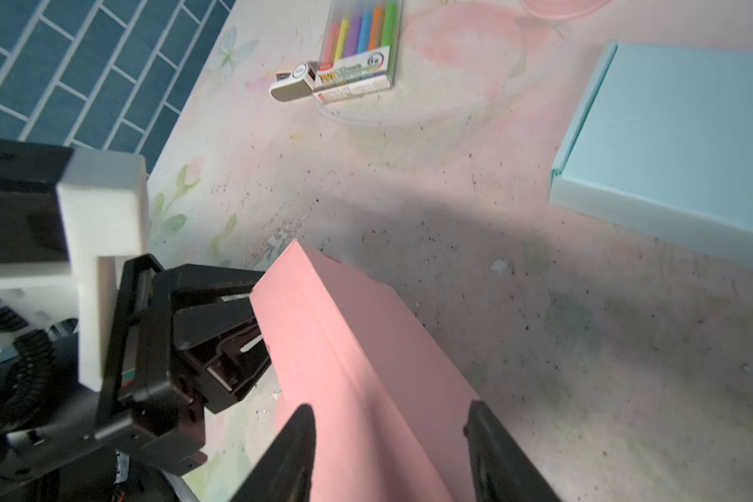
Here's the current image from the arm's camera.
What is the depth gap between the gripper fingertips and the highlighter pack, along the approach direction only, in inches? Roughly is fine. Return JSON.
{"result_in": 15}

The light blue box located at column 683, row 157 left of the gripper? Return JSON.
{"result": false}

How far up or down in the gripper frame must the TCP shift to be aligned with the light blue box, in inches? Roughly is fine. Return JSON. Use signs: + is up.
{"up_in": 2}

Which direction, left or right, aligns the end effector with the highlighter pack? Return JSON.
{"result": "left"}

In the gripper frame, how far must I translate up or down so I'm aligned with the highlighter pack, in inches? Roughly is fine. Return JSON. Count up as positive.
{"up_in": 6}

